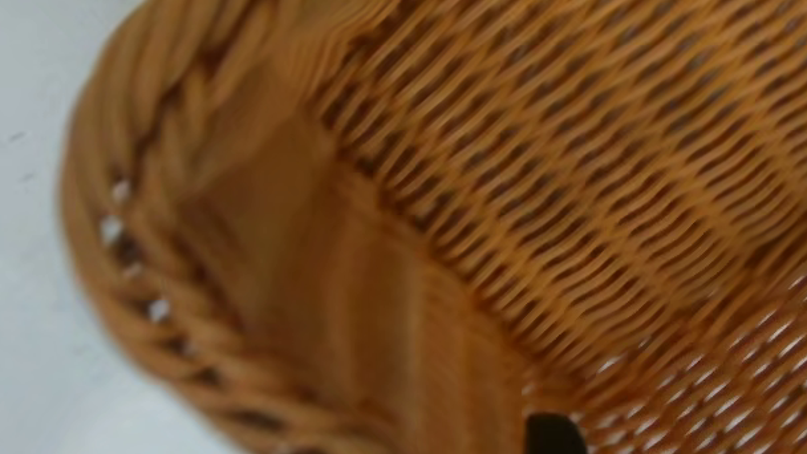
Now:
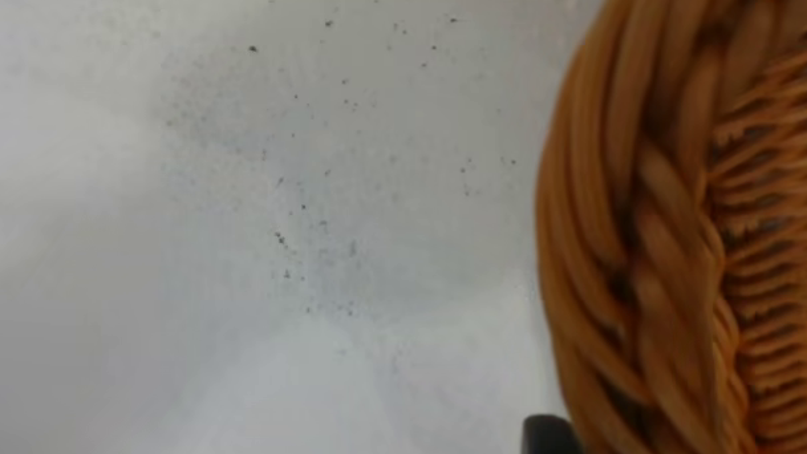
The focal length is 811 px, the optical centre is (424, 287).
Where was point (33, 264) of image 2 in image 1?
out of view
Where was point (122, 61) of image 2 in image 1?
out of view
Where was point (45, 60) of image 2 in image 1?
out of view
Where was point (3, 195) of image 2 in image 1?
out of view
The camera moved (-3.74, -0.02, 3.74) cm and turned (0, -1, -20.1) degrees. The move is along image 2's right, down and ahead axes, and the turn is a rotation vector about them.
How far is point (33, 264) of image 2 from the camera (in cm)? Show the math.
In image 1: out of view, so can't triangulate
Estimated depth ≈ 16.7 cm
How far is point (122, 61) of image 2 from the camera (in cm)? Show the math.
In image 1: out of view, so can't triangulate
Estimated depth ≈ 14.8 cm
